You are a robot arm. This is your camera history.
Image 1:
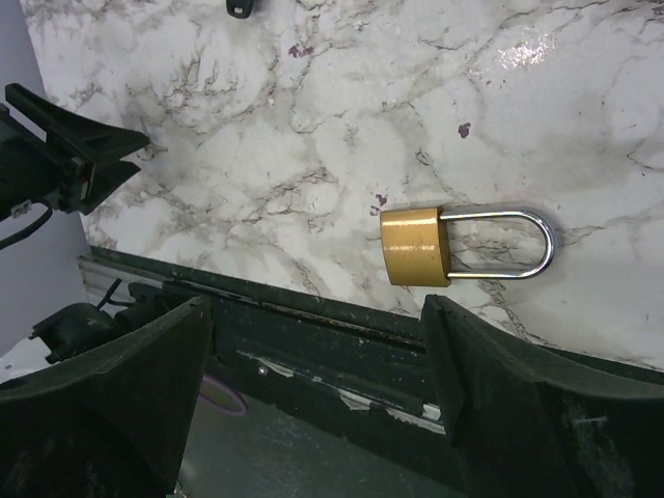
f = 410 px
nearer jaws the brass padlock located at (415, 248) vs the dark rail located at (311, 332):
brass padlock
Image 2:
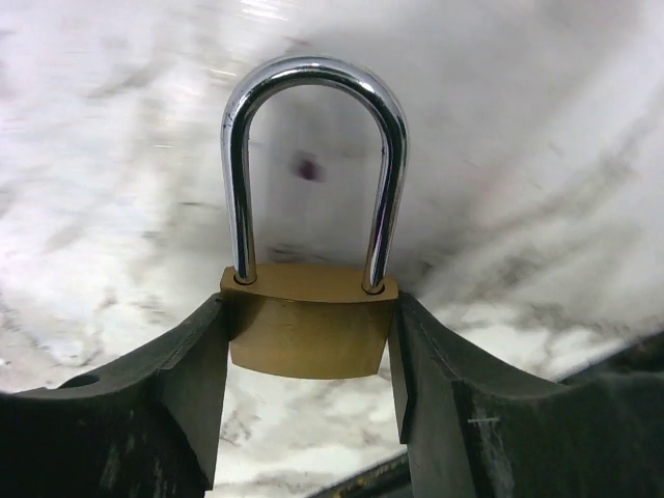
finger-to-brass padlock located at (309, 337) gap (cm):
1.8
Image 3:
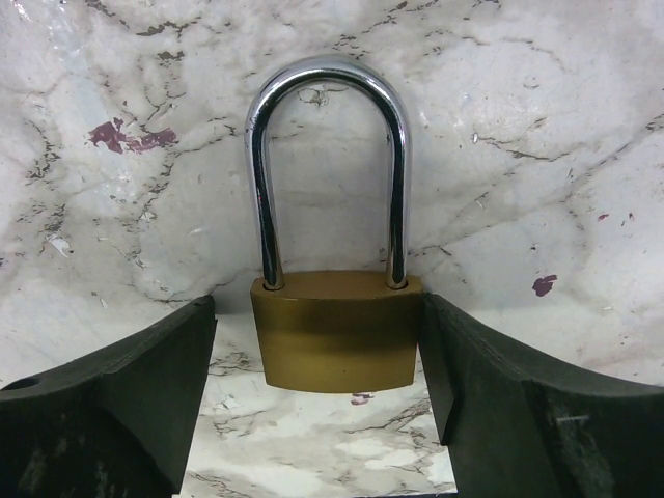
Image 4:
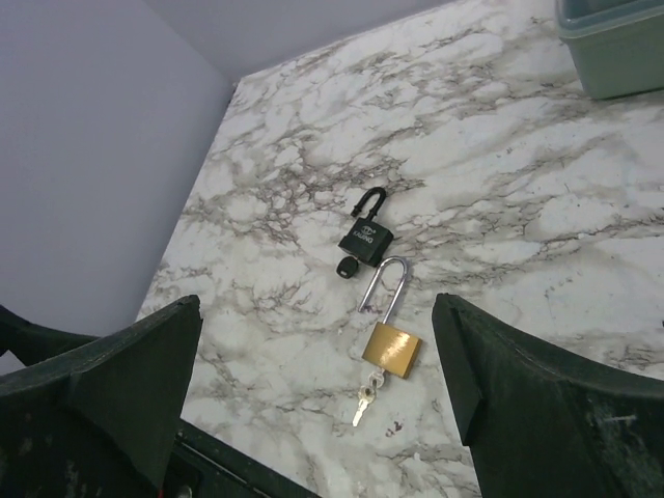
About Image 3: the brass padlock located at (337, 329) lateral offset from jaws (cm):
right by 0.7
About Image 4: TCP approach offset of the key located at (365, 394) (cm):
8.6
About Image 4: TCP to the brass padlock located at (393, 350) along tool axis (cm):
11.7
